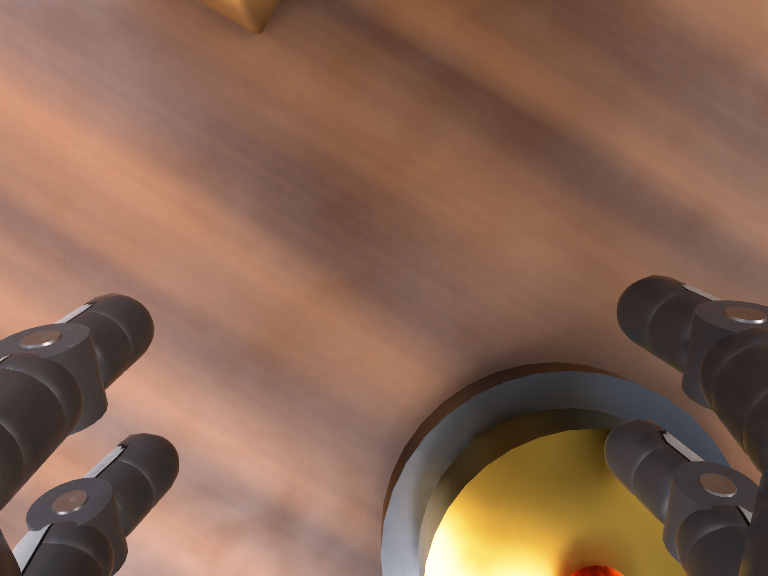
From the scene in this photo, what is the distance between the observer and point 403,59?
6.85 inches

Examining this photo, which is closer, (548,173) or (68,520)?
(68,520)

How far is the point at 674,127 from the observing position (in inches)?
6.91

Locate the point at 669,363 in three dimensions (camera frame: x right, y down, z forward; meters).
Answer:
(0.057, 0.015, 0.112)

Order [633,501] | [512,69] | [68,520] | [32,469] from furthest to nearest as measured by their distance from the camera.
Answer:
[512,69] > [633,501] > [68,520] > [32,469]

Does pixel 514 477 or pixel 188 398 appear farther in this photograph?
pixel 188 398

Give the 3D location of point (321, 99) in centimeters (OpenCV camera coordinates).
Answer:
(-1.9, -5.8, 17.5)

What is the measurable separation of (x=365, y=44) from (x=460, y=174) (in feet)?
0.16

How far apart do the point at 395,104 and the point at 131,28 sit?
0.276 feet

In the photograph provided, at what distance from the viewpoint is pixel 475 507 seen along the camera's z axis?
0.15 metres

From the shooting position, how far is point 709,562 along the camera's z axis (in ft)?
0.33

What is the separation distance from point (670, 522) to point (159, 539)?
0.492ft

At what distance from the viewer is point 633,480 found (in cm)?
12.7

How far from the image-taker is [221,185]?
17.6 centimetres

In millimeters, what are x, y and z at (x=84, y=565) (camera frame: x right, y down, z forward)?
(-55, 51, 104)

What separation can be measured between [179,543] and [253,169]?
0.399ft

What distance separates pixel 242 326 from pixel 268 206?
3.9cm

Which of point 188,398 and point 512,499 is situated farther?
point 188,398

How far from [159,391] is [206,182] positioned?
0.222 feet

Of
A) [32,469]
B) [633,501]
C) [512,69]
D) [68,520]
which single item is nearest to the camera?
[32,469]

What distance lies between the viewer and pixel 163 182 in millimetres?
176

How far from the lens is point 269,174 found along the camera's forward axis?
17.6 cm

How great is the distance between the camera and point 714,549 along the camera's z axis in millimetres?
101
